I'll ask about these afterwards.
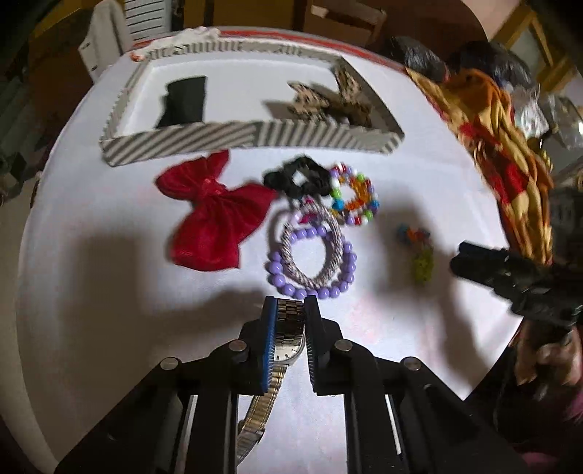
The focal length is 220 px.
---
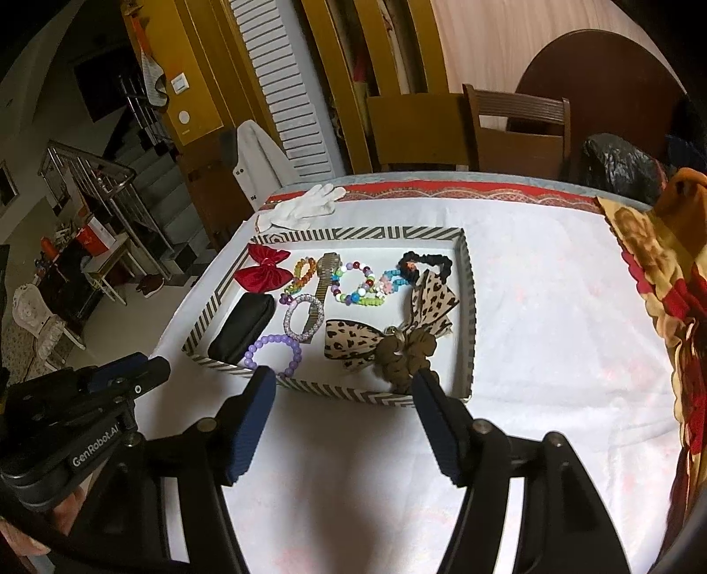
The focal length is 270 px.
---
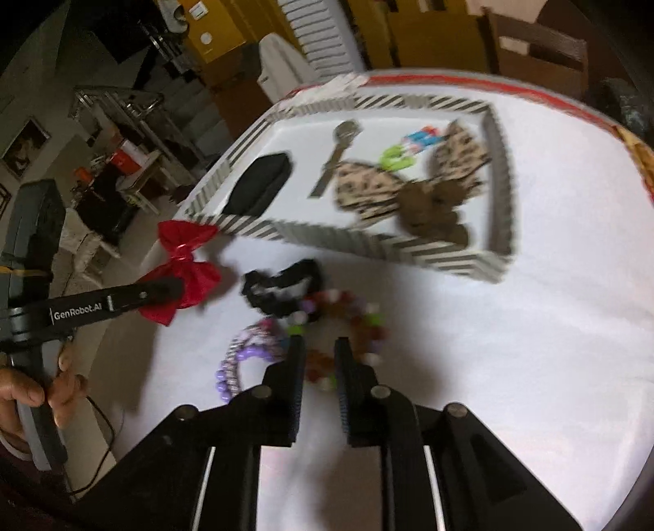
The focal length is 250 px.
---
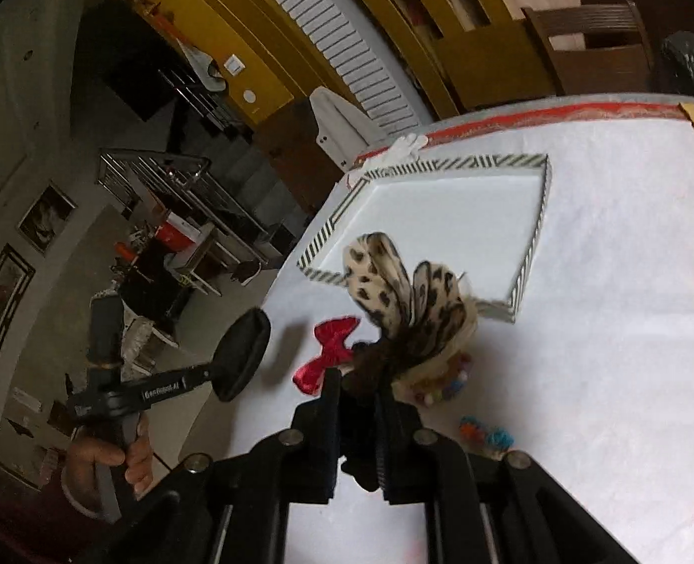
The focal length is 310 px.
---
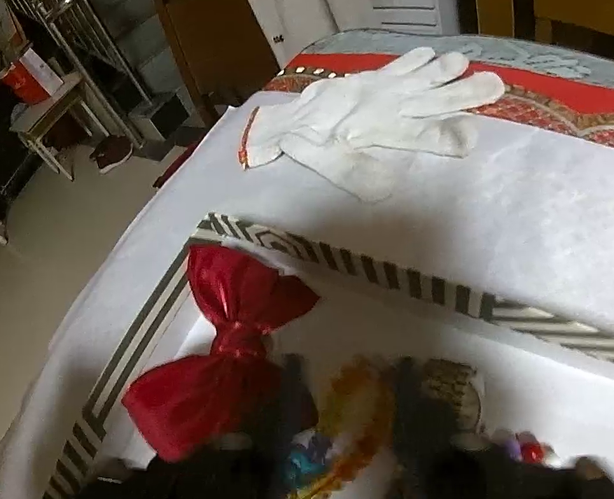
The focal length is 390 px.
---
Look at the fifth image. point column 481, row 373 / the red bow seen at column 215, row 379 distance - 113 mm
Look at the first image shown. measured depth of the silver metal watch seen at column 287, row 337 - 113 mm
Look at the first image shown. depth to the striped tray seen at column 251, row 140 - 191 mm
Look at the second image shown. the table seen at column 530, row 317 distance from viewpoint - 252 mm
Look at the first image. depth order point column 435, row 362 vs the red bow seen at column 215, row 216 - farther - Point column 435, row 362
